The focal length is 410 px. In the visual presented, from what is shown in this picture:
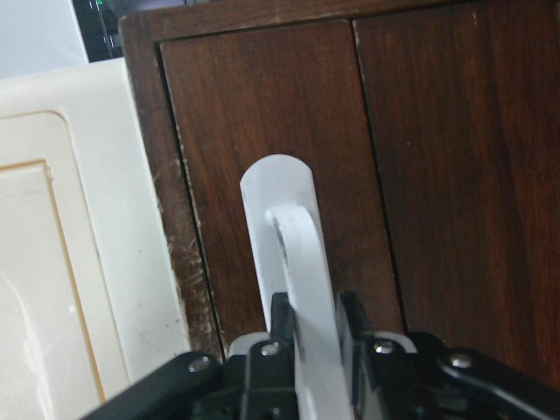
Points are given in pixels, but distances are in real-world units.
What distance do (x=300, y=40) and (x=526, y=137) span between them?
0.11 meters

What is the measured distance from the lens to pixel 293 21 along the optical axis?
16.9 centimetres

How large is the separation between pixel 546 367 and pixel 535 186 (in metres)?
0.09

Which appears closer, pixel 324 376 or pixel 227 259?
pixel 324 376

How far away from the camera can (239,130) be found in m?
0.17

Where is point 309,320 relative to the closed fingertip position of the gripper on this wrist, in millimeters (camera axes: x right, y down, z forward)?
(-4, -1, -22)

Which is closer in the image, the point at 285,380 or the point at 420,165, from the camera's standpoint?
the point at 285,380

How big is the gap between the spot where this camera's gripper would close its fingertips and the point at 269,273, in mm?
23

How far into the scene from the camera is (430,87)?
179 millimetres

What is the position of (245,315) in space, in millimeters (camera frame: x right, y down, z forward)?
(-17, 45, 171)

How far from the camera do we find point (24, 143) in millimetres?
163

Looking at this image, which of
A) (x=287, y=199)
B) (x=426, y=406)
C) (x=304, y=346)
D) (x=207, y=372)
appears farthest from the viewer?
(x=287, y=199)

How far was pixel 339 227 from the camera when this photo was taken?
6.95 inches

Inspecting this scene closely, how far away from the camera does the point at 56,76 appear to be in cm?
16.7

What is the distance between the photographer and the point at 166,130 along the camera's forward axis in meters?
0.16

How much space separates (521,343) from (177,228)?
0.17m

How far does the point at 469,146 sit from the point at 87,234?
0.17 meters

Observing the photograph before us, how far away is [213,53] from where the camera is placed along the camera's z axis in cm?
16.5

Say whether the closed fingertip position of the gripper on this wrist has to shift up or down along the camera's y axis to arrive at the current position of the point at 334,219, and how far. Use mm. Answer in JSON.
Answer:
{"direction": "up", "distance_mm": 34}

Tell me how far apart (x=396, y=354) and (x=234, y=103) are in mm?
113

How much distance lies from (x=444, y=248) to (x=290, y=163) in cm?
8.0

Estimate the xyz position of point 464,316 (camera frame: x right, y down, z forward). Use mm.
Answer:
(81, 49, 187)

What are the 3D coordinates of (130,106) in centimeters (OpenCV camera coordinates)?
(-6.4, -4.2, 16.8)

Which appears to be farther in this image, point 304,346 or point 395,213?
point 395,213

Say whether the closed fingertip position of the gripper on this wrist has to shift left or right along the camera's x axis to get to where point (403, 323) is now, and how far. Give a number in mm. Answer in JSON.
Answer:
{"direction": "right", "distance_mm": 41}

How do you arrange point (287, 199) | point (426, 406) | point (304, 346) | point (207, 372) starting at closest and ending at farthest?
point (426, 406) < point (207, 372) < point (304, 346) < point (287, 199)

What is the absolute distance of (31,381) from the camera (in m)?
0.17
